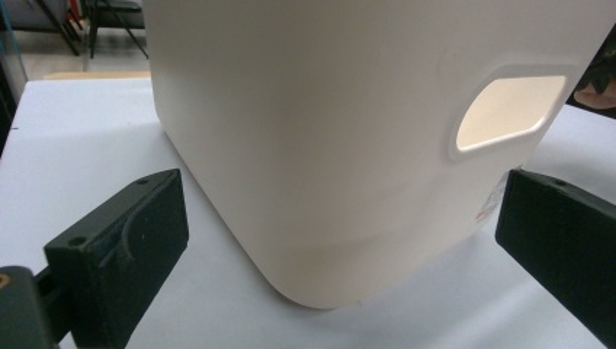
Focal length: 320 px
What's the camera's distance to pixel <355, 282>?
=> 0.151 meters
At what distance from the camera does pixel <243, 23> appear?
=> 0.108 meters
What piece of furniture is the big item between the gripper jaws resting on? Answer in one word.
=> Table
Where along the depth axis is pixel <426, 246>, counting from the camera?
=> 0.177 meters
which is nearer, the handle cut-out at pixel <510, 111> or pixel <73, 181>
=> The handle cut-out at pixel <510, 111>
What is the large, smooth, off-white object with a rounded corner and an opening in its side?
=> It looks like a plastic bin or box.
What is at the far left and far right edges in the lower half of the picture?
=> They are the two dark jaws of a gripper.
